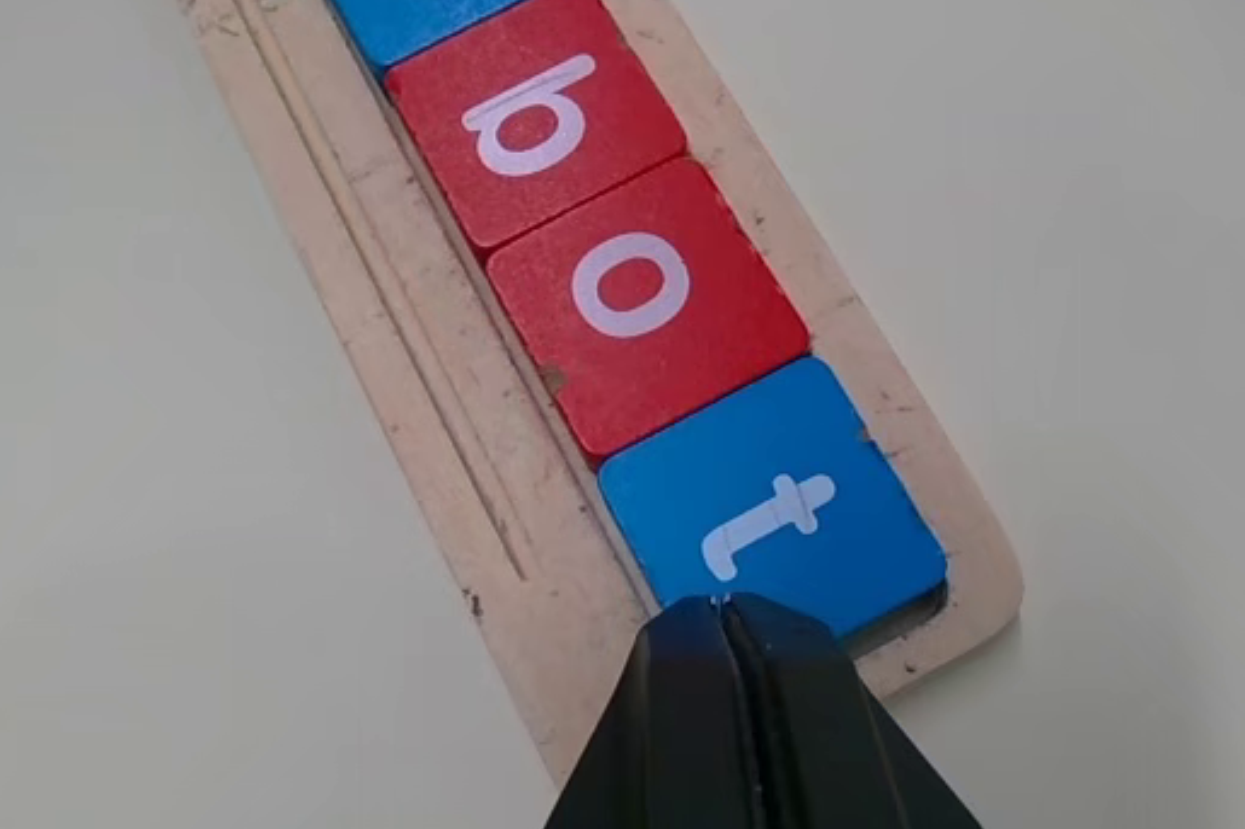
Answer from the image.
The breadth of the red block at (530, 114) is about 1.2 inches.
